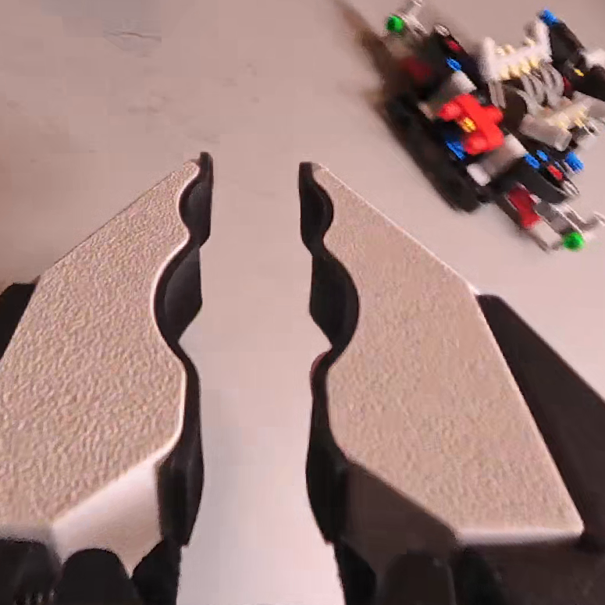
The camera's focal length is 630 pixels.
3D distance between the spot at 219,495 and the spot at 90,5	17.1 cm.
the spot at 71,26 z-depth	20.3 cm.
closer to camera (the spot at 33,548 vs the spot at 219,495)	The spot at 33,548.
